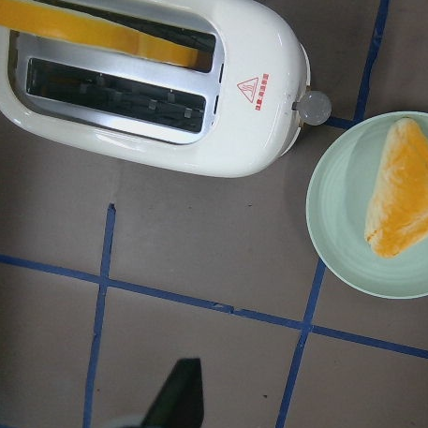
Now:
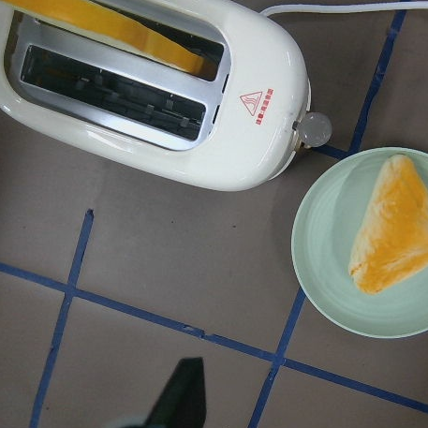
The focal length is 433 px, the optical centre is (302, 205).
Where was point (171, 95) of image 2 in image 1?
[171, 90]
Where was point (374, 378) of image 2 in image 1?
[399, 336]
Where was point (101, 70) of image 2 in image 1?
[101, 74]
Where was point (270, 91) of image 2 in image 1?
[265, 76]
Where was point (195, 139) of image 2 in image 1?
[199, 131]
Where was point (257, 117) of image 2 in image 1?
[256, 103]
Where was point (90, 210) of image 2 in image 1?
[111, 204]
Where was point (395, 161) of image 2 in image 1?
[401, 126]
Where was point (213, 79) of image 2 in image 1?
[208, 70]
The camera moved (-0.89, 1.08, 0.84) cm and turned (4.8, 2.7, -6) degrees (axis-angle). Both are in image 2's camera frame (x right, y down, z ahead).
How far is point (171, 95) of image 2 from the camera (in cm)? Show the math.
Same point in image 1: (171, 90)
Lens distortion: small
Corrected for the turn = (171, 90) rotated by (-4.8, -2.7, 6) degrees = (162, 113)
Parallax in y = 113 - 95 = 18 px
Pixels from centre = 113 - 205 = -92 px
Depth = (focal length * move down - pixels from centre * move ahead) / parallax = (433 * 1.08 - (-92) * 0.84) / 18 = (467.64 - (-77.28)) / 18 = 544.92 / 18 = 30.3 cm
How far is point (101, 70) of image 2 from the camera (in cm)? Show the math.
Same point in image 1: (101, 74)
Lens distortion: small
Corrected for the turn = (101, 74) rotated by (-4.8, -2.7, 6) degrees = (94, 89)
Parallax in y = 89 - 70 = 19 px
Pixels from centre = 89 - 205 = -116 px
Depth = (focal length * move down - pixels from centre * move ahead) / parallax = (433 * 1.08 - (-116) * 0.84) / 19 = (467.64 - (-97.44)) / 19 = 565.08 / 19 = 29.7 cm
